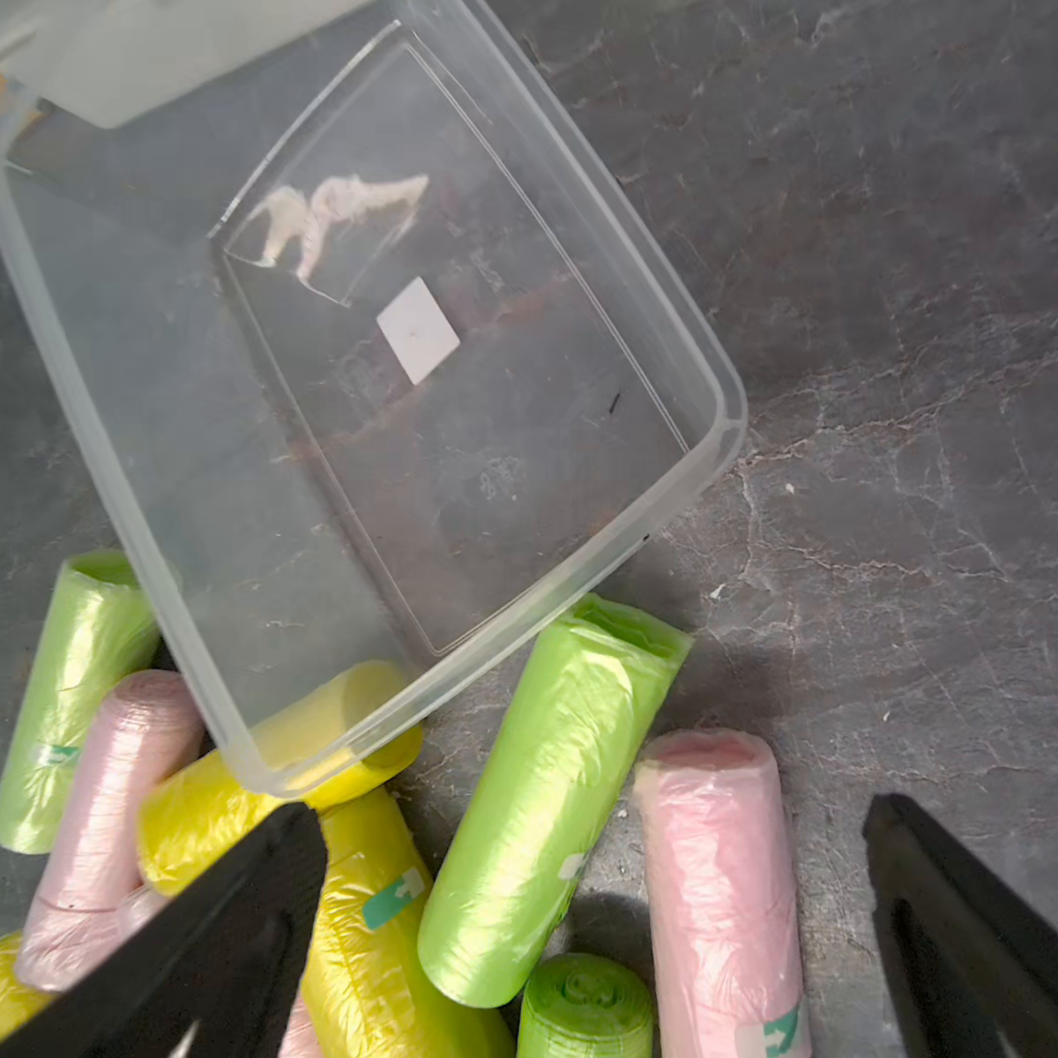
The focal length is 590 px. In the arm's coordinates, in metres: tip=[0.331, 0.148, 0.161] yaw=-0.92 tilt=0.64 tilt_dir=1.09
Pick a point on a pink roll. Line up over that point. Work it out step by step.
Pink roll: at (709, 791)
Going straight down, the gripper lands at: (706, 689)
Error right in the picture ≈ 0.006 m
Error up in the picture ≈ -0.023 m
Picture right, in the arm's axes = (cos(yaw), sin(yaw)) = (cos(-0.92), sin(-0.92)) = (0.606, -0.796)
Picture up, in the arm's axes = (-sin(yaw), cos(yaw)) = (0.796, 0.606)
Move = error right * picture right + error up * picture up = 0.006 * (0.606, -0.796) + (-0.023) * (0.796, 0.606) = (-0.015, -0.019) m
Goal = tip + move = (0.331, 0.148) + (-0.015, -0.019) = (0.316, 0.129) m
Distance to move = sqrt((-0.015)^2 + (-0.019)^2) = 0.024 m
Lined up already (within 0.02 m)? 0.024 >= 0.02, so no
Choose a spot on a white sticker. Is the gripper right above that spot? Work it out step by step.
White sticker: at (420, 336)
Going straight down, the gripper lands at: (706, 689)
Error right in the picture ≈ -0.133 m
Error up in the picture ≈ 0.150 m
Picture right, in the arm's axes = (cos(yaw), sin(yaw)) = (cos(-0.92), sin(-0.92)) = (0.606, -0.796)
Picture up, in the arm's axes = (-sin(yaw), cos(yaw)) = (0.796, 0.606)
Move = error right * picture right + error up * picture up = -0.133 * (0.606, -0.796) + 0.150 * (0.796, 0.606) = (0.039, 0.197) m
Goal = tip + move = (0.331, 0.148) + (0.039, 0.197) = (0.370, 0.345) m
Distance to move = sqrt(0.039^2 + 0.197^2) = 0.201 m
Lined up (within 0.02 m)? 0.201 >= 0.02, so no
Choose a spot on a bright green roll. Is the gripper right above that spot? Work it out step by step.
Bright green roll: at (585, 997)
Going straight down, the gripper lands at: (706, 689)
Error right in the picture ≈ -0.044 m
Error up in the picture ≈ -0.106 m
Picture right, in the arm's axes = (cos(yaw), sin(yaw)) = (cos(-0.92), sin(-0.92)) = (0.606, -0.796)
Picture up, in the arm's axes = (-sin(yaw), cos(yaw)) = (0.796, 0.606)
Move = error right * picture right + error up * picture up = -0.044 * (0.606, -0.796) + (-0.106) * (0.796, 0.606) = (-0.111, -0.029) m
Goal = tip + move = (0.331, 0.148) + (-0.111, -0.029) = (0.220, 0.119) m
Distance to move = sqrt((-0.111)^2 + (-0.029)^2) = 0.115 m
Lined up (within 0.02 m)? 0.115 >= 0.02, so no
